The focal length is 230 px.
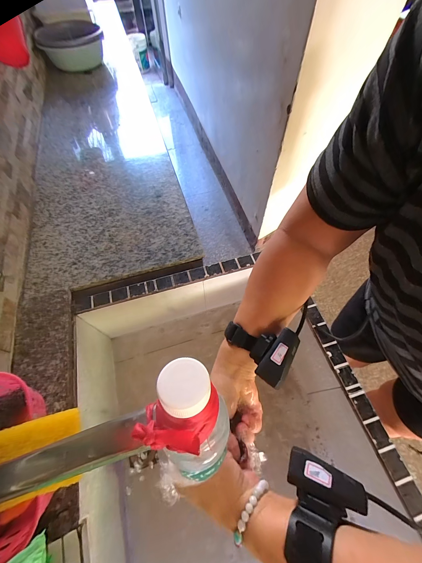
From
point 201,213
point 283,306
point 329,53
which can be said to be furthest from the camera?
point 201,213

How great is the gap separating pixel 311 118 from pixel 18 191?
0.967m

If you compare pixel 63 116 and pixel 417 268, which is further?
pixel 63 116

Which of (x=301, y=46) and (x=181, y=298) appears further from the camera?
(x=301, y=46)

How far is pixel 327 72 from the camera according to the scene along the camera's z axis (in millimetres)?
724

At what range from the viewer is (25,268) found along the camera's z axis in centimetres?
56.1

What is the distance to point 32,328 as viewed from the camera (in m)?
0.478

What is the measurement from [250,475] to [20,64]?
137.8cm

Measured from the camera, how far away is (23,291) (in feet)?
1.732

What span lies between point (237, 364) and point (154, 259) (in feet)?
1.141

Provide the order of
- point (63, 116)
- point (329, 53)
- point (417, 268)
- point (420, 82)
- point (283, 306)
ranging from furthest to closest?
point (63, 116), point (329, 53), point (283, 306), point (417, 268), point (420, 82)

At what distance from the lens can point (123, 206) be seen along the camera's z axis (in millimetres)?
670

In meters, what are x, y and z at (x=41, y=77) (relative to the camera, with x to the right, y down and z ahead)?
(-0.781, -0.940, 1.074)

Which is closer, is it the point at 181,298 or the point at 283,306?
the point at 283,306

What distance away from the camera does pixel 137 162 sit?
78.8 centimetres

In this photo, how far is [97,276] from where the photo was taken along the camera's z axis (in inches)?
21.54

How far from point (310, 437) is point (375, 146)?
0.606 m

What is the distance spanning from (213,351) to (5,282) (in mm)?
504

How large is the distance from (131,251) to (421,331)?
0.555 meters

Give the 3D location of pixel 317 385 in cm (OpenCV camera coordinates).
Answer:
(23.7, 23.1, 51.8)

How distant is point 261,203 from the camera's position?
1.249 metres

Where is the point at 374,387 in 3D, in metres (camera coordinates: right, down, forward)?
(0.769, 0.497, 1.093)

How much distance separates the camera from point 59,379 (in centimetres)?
42.7
